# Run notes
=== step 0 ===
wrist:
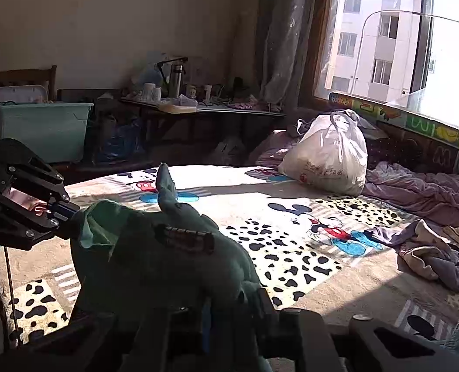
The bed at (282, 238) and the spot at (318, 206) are 0.3 metres apart.
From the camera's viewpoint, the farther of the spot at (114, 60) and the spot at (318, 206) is the spot at (114, 60).
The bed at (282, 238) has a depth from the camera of 0.8 metres.
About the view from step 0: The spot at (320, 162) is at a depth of 1.3 metres.
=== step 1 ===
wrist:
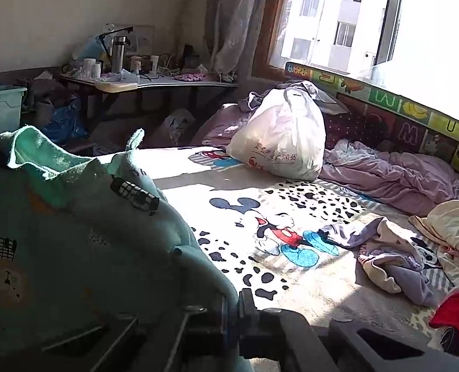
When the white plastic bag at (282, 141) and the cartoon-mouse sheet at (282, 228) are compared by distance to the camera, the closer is the cartoon-mouse sheet.
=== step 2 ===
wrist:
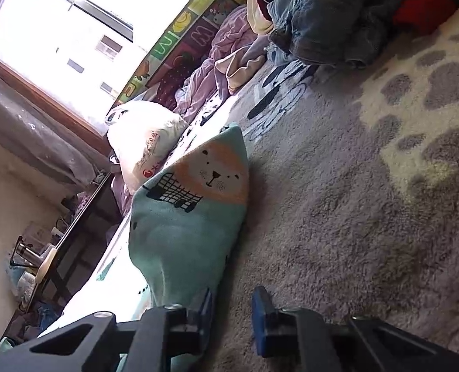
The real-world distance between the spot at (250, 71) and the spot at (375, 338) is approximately 0.7 metres.
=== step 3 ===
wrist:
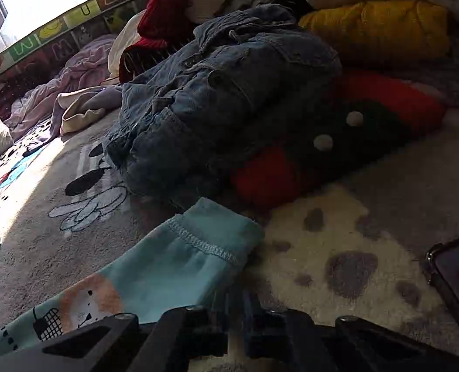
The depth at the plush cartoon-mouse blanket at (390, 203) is 0.2 metres.
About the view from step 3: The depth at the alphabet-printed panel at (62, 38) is 1.4 metres.
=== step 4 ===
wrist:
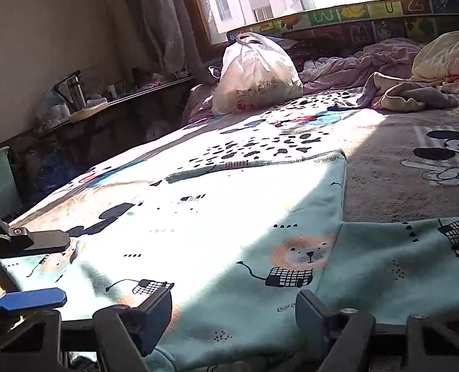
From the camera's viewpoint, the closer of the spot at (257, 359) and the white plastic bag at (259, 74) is the spot at (257, 359).
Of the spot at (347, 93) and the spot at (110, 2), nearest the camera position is the spot at (347, 93).
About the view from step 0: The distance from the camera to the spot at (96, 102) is 1.6 metres.
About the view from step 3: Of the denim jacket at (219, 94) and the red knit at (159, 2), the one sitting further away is the red knit.
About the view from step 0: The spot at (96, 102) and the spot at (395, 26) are 1.8 metres apart.
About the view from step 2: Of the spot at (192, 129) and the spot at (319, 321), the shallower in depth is the spot at (319, 321).
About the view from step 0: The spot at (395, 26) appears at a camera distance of 1.6 metres.
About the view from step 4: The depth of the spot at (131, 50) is 2.2 metres.
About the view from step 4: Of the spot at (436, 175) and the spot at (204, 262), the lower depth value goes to the spot at (204, 262).
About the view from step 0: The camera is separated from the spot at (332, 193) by 1.3 metres.
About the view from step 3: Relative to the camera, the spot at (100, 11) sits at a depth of 1.4 metres.
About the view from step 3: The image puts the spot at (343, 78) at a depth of 0.3 metres.
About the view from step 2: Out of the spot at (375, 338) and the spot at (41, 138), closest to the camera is the spot at (375, 338).
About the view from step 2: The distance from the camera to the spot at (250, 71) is 0.7 metres.
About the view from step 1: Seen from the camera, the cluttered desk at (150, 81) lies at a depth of 1.6 metres.
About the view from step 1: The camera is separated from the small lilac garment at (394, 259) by 0.7 metres.
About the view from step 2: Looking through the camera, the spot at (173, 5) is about 1.6 metres away.
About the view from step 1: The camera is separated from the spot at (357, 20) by 1.6 metres.
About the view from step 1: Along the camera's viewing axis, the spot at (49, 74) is 1.5 metres out.
